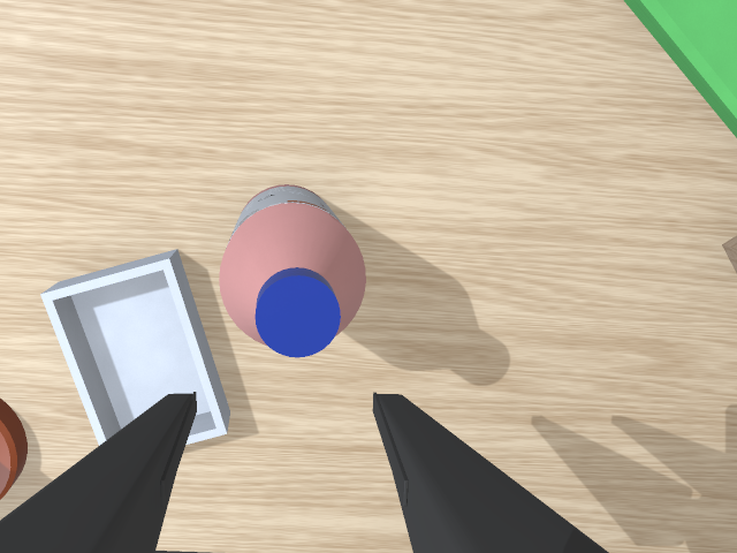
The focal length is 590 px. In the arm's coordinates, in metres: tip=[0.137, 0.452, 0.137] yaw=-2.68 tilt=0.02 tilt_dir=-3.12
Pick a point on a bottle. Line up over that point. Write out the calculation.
Bottle: pixel (294, 292)
Going straight down, the gripper lands at: (280, 303)
Error right in the image: about 0.004 m
Error up in the image: about 0.004 m
Image right, in the arm's axes = (cos(yaw), sin(yaw)) = (cos(-2.68), sin(-2.68)) = (-0.895, -0.445)
Image up, in the arm's axes = (-sin(yaw), cos(yaw)) = (0.445, -0.895)
Move = error right * image right + error up * image up = 0.004 * (-0.895, -0.445) + 0.004 * (0.445, -0.895) = (-0.002, -0.005) m
Target = tip + move = (0.137, 0.452) + (-0.002, -0.005) = (0.135, 0.447) m
Distance to move = sqrt((-0.002)^2 + (-0.005)^2) = 0.005 m
Lined up before the move (within 0.02 m)? 0.005 < 0.02, so yes
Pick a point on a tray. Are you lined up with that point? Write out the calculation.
Tray: pixel (136, 345)
Going straight down, the gripper lands at: (280, 303)
Error right in the image: about -0.093 m
Error up in the image: about -0.077 m
Image right, in the arm's axes = (cos(yaw), sin(yaw)) = (cos(-2.68), sin(-2.68)) = (-0.895, -0.445)
Image up, in the arm's axes = (-sin(yaw), cos(yaw)) = (0.445, -0.895)
Move = error right * image right + error up * image up = -0.093 * (-0.895, -0.445) + (-0.077) * (0.445, -0.895) = (0.049, 0.110) m
Target = tip + move = (0.137, 0.452) + (0.049, 0.110) = (0.186, 0.562) m
Distance to move = sqrt(0.049^2 + 0.110^2) = 0.120 m
Lined up (within 0.02 m)? 0.120 >= 0.02, so no
